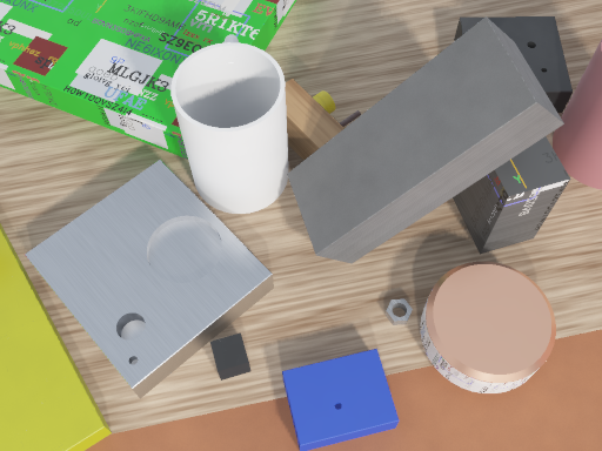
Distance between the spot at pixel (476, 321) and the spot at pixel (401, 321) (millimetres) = 54
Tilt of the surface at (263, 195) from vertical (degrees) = 0
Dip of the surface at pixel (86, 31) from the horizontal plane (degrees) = 0
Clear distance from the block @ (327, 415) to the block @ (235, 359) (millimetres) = 23
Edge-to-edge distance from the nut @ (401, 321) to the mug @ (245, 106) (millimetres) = 120
